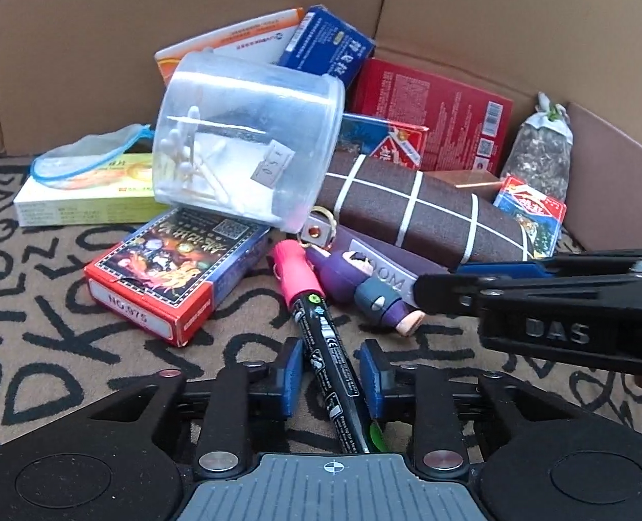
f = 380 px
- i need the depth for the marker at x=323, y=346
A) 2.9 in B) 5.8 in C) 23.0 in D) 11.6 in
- B
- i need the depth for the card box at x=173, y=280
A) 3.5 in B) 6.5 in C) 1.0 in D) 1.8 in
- B
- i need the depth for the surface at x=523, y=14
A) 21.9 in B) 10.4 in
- B
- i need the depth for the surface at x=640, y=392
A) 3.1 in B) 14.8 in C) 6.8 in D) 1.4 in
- C
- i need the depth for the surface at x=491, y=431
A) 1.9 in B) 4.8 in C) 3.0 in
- C
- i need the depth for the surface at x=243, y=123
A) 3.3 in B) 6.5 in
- B
